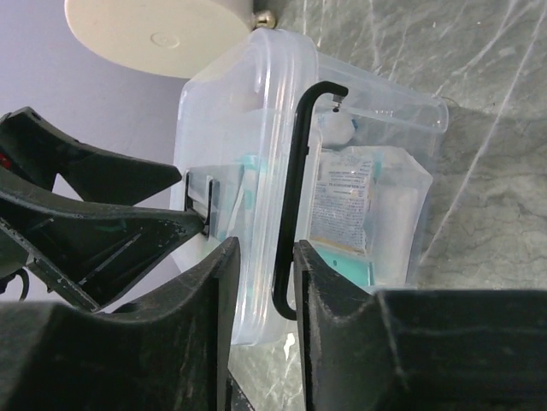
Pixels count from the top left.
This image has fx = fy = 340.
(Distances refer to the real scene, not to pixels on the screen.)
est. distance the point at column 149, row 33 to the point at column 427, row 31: 36 cm
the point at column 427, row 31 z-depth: 24 cm
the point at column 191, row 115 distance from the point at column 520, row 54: 24 cm
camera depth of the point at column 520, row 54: 18 cm
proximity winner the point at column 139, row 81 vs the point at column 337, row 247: the point at column 337, row 247
